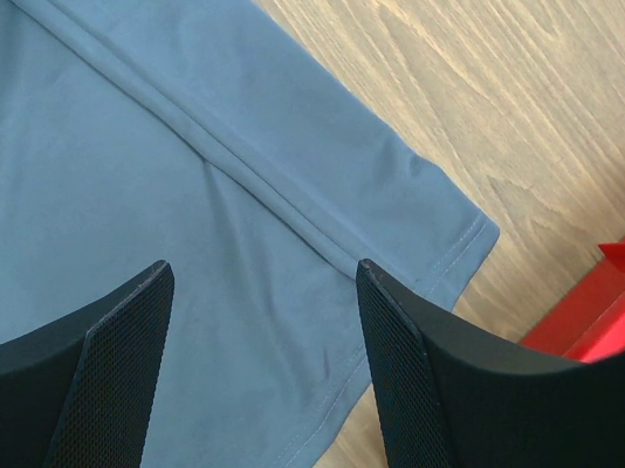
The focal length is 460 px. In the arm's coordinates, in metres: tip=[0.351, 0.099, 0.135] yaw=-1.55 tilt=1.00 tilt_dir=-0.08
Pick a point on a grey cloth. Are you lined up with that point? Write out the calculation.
Grey cloth: at (111, 117)
Going straight down, the gripper lands at: (238, 270)
Offset right in the picture: about -0.073 m
Offset up in the picture: about 0.089 m
Picture right, in the arm's axes = (cos(yaw), sin(yaw)) = (cos(-1.55), sin(-1.55)) = (0.021, -1.000)
Picture up, in the arm's axes = (-sin(yaw), cos(yaw)) = (1.000, 0.021)
Move = offset right * picture right + offset up * picture up = -0.073 * (0.021, -1.000) + 0.089 * (1.000, 0.021) = (0.087, 0.075) m
New position = tip + move = (0.351, 0.099) + (0.087, 0.075) = (0.438, 0.174) m
Length of the move = sqrt(0.087^2 + 0.075^2) = 0.115 m
Lined up (within 0.02 m)? 0.115 >= 0.02, so no
